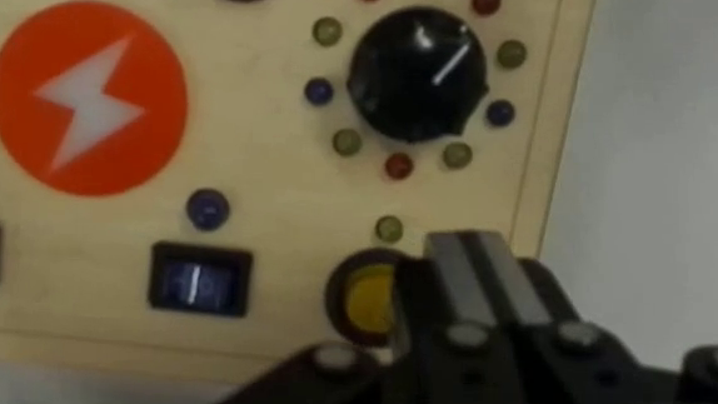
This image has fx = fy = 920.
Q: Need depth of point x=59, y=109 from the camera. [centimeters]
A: 17.9cm
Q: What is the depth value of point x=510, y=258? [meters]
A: 0.160m
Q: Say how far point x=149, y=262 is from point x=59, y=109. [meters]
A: 0.036m
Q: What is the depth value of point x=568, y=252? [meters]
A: 0.224m
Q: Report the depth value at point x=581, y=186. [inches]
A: 8.6in
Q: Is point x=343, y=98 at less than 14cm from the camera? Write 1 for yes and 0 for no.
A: 0
